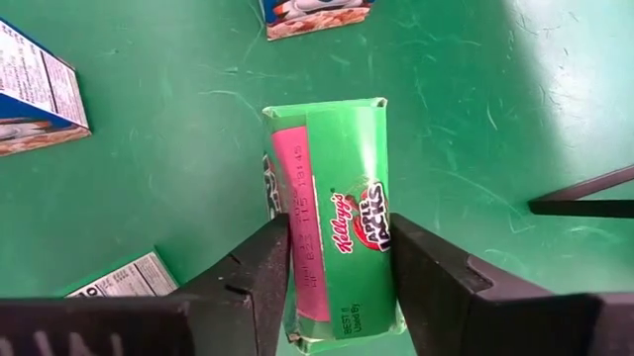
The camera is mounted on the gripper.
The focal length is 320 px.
- line length the surface at 261,220 to the surface at 475,186 (metres): 0.16
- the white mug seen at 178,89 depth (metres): No white mug in view.
- green cereal box visible: Yes.
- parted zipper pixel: Not in view.
